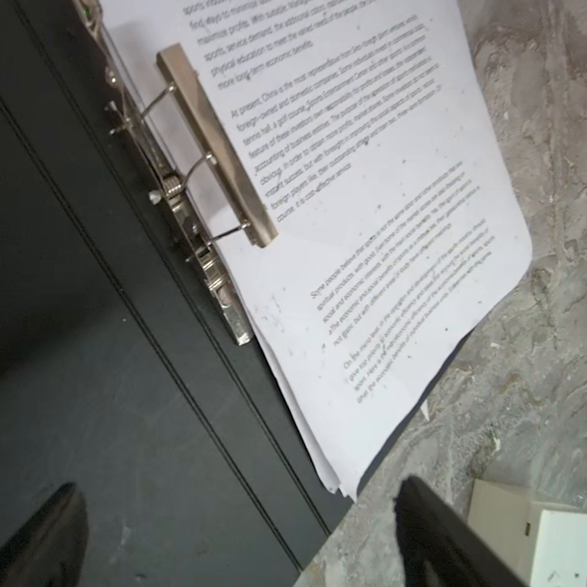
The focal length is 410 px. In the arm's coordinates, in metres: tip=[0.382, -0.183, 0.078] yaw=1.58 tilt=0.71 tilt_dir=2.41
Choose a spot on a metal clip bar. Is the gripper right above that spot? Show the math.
Metal clip bar: pixel (211, 141)
Where the gripper would land: (146, 425)
Gap right in the picture ≈ 0.013 m
Gap up in the picture ≈ 0.093 m
Picture right, in the arm's axes = (cos(yaw), sin(yaw)) = (cos(1.58), sin(1.58)) = (-0.009, 1.000)
Picture up, in the arm's axes = (-sin(yaw), cos(yaw)) = (-1.000, -0.009)
Move = gap right * picture right + gap up * picture up = 0.013 * (-0.009, 1.000) + 0.093 * (-1.000, -0.009) = (-0.093, 0.012) m
Target = tip + move = (0.382, -0.183) + (-0.093, 0.012) = (0.289, -0.171) m
Length of the move = sqrt((-0.093)^2 + 0.012^2) = 0.094 m
Lined up (within 0.02 m)? 0.094 >= 0.02, so no
